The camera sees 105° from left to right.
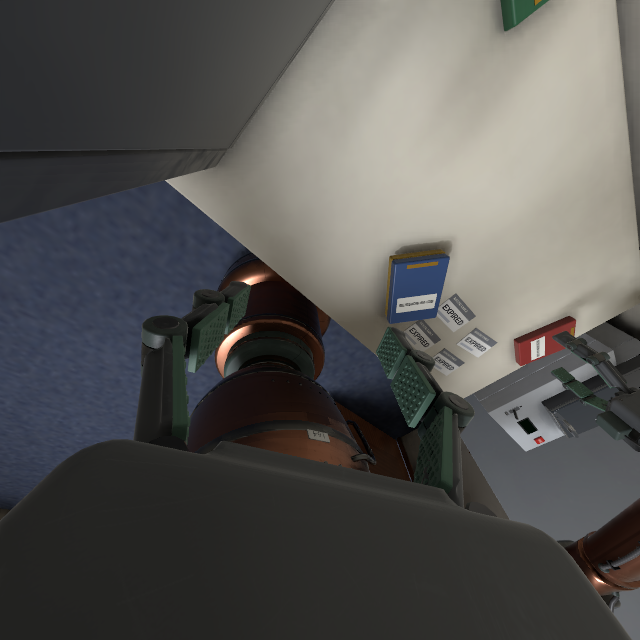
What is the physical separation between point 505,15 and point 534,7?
0.98 inches

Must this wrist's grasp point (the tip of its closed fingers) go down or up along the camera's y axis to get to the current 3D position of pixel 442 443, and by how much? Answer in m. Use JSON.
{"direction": "down", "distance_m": 0.039}

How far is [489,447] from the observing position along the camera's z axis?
111.6 centimetres

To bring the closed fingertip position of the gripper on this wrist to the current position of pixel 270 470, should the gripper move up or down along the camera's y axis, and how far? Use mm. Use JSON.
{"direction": "down", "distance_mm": 21}

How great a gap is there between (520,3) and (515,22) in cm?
1.3

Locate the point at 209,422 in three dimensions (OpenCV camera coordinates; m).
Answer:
(-0.203, 0.189, 0.447)

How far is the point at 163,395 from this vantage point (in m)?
0.07

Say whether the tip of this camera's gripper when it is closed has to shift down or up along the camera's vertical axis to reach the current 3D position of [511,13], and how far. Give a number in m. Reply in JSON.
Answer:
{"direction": "up", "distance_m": 0.324}

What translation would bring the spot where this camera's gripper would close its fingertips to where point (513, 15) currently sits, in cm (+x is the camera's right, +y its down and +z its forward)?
(20.3, -32.2, 8.2)

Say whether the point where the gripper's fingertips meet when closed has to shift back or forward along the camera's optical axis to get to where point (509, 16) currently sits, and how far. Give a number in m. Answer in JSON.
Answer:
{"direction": "forward", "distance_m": 0.086}

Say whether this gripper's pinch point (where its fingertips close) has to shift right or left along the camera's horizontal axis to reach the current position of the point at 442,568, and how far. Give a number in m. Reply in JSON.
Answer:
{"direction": "right", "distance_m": 0.021}

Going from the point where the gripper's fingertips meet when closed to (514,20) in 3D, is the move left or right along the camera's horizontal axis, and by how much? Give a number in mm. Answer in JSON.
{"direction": "right", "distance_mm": 206}

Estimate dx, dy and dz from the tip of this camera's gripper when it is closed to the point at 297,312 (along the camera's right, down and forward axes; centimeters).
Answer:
(-7.4, -3.1, 65.5)

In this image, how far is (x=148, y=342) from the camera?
0.09 metres

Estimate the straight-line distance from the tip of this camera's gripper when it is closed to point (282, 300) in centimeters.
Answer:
69.2

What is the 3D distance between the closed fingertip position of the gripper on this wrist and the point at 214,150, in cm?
22.4

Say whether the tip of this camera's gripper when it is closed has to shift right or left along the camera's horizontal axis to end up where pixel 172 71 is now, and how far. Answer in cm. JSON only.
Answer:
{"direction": "left", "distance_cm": 5.7}

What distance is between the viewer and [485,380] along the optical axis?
0.64 metres

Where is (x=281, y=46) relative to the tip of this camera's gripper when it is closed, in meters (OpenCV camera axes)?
(-0.029, -0.227, 0.027)

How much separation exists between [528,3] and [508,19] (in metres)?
0.02
